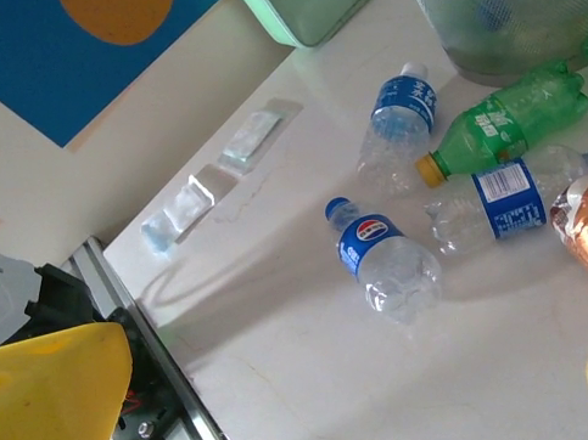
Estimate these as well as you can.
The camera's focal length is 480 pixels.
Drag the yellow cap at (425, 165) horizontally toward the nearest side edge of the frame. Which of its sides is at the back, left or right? Left
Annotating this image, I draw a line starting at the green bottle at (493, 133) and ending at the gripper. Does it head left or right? Left
